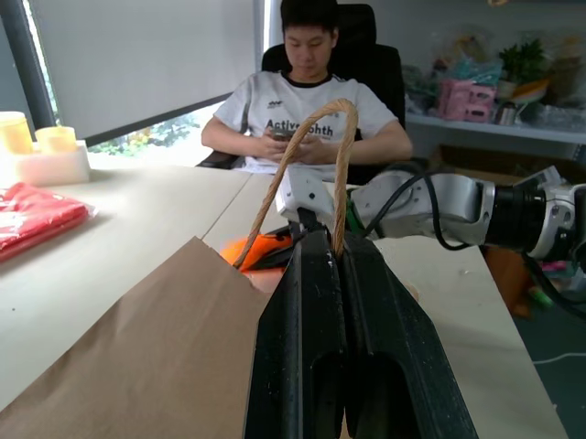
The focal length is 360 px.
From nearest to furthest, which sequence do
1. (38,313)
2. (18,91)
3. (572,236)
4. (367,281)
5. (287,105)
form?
(367,281) < (572,236) < (38,313) < (18,91) < (287,105)

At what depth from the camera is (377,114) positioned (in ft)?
3.635

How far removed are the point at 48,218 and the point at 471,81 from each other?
4.910 feet

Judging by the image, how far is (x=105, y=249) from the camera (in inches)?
18.54

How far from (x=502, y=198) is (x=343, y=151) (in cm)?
26.6

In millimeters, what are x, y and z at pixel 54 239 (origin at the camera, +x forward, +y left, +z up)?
(486, 325, -27)

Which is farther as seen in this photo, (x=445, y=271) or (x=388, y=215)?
(x=445, y=271)

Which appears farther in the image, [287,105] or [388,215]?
[287,105]

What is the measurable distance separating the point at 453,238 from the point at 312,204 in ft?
0.439

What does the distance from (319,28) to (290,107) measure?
0.235m

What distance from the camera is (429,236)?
13.60 inches

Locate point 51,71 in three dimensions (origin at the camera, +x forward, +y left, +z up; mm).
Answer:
(896, 608, 371)

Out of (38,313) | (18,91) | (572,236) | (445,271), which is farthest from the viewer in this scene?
(18,91)

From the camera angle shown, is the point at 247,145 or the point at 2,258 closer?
the point at 2,258

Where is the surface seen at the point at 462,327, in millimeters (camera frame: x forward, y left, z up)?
(381, -179, -115)

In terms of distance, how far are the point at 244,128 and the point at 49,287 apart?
895 millimetres

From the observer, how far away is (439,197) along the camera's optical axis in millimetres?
317

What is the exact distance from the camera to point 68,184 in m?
0.645

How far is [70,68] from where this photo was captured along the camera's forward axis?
939 millimetres

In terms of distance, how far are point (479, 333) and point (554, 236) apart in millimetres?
132

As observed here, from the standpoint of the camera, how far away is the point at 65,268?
43.3 centimetres

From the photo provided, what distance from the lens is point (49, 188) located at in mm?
623

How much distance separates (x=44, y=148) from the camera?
2.042 ft
